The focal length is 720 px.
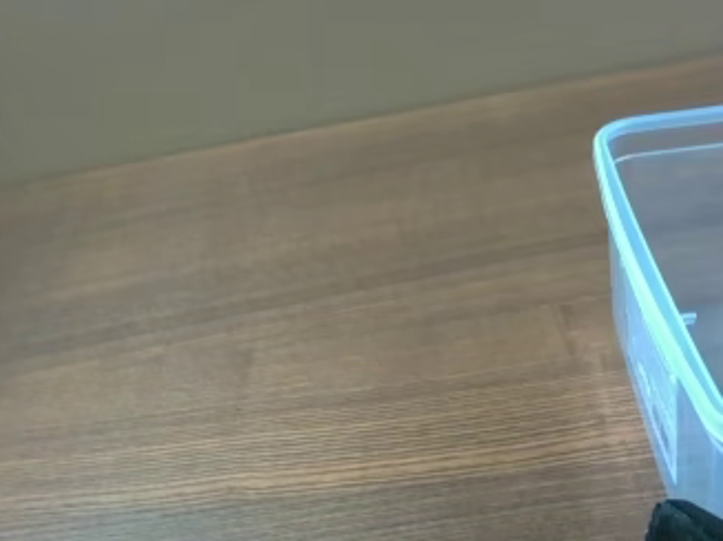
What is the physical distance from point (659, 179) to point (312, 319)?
18.9cm

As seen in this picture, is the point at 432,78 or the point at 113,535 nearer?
the point at 113,535

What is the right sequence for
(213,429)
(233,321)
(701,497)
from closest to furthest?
(701,497), (213,429), (233,321)

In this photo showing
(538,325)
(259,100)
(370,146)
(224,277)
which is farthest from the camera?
(259,100)

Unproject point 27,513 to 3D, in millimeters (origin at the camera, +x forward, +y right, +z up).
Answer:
(318, -154, -112)

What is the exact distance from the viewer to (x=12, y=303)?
0.468 m

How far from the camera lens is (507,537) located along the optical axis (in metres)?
0.274

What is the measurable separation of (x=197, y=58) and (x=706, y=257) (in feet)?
1.351

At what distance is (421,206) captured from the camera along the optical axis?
1.573 feet

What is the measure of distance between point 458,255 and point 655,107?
22.1 cm

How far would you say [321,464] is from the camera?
31.6cm

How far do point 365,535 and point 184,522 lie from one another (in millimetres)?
80

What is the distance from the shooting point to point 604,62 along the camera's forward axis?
1.970 feet

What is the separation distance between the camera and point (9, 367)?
410 millimetres

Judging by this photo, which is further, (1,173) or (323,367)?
(1,173)

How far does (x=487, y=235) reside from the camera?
1.445 ft

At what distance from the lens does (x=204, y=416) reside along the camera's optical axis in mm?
353

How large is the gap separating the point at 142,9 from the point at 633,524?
1.613 ft

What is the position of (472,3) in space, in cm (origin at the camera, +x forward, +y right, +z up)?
(56.5, 8.4, 20.7)

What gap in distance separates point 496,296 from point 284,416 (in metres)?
0.132

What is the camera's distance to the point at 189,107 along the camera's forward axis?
604 millimetres

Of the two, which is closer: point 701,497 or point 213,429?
point 701,497

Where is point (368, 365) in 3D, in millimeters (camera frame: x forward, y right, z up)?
(363, 2, -48)
